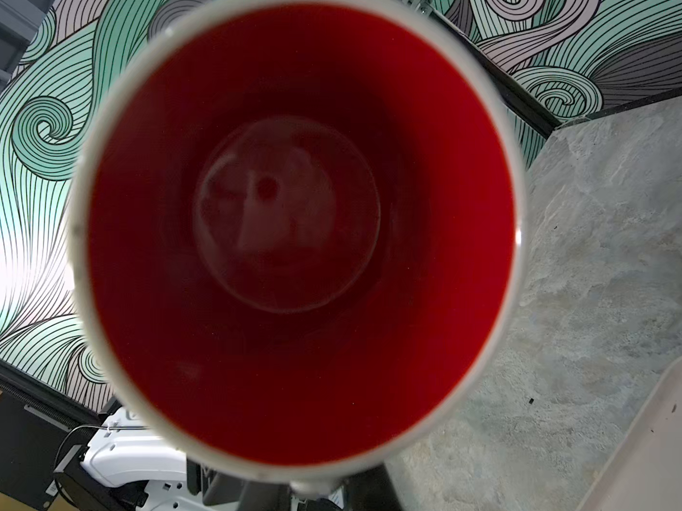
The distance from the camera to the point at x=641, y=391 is 34.4 cm.
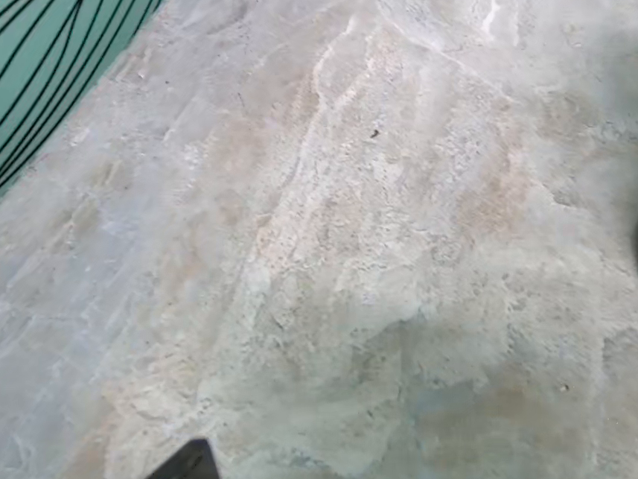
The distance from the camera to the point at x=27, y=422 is 21.4 cm.
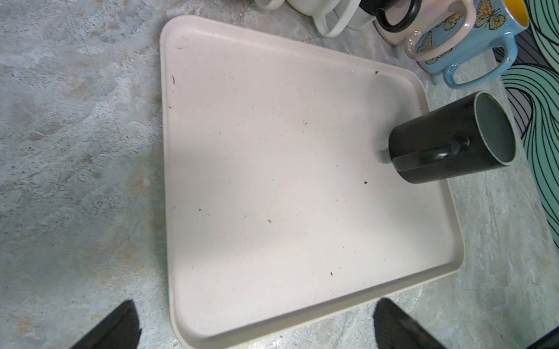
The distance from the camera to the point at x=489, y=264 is 41.4 cm.
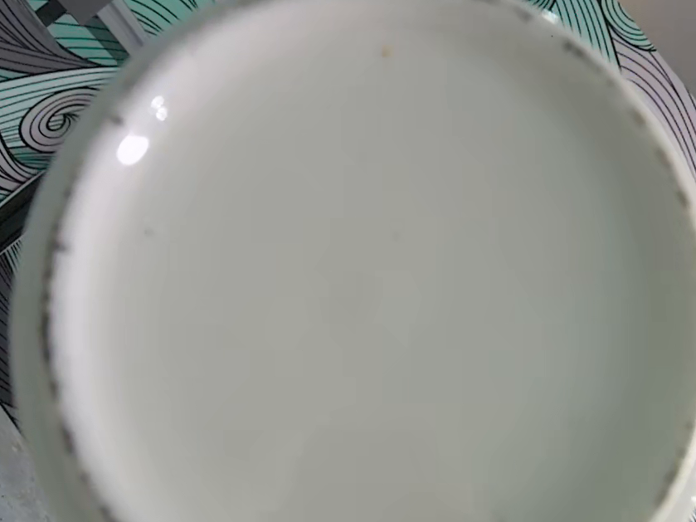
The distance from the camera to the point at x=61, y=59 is 67.7 cm.
